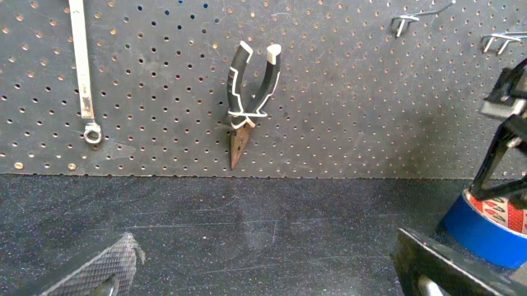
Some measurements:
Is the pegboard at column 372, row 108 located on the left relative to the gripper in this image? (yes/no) No.
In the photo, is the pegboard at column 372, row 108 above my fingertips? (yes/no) Yes.
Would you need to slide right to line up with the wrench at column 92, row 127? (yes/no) No.
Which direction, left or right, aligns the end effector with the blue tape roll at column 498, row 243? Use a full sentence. Relative to the gripper, the blue tape roll at column 498, row 243 is on the right.
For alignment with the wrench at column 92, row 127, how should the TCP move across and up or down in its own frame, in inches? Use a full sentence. In the tool frame, pointing the fingers straight at the wrench at column 92, row 127 calls for a shift of 7.8 inches left and 1.5 inches down.
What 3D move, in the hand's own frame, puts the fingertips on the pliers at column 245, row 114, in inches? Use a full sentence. The hand-frame displacement from the fingertips to the pliers at column 245, row 114 is 1.1 inches left, 1.1 inches down and 8.5 inches forward.
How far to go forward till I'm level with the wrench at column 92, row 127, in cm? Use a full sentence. The axial distance from the jaws to the wrench at column 92, row 127 is 19.5 centimetres.
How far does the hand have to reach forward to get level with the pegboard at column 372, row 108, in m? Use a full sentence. The approach-axis offset between the TCP and the pegboard at column 372, row 108 is 0.307 metres.
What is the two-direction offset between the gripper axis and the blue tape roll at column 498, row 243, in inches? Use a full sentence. The sideways and vertical offset from the gripper's axis to the blue tape roll at column 498, row 243 is 10.7 inches right and 6.5 inches down.
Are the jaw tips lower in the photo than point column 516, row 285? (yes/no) No.
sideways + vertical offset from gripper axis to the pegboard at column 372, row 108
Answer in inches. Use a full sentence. The alignment correction needed for the pegboard at column 372, row 108 in the tool frame is 5.7 inches right and 1.7 inches down.
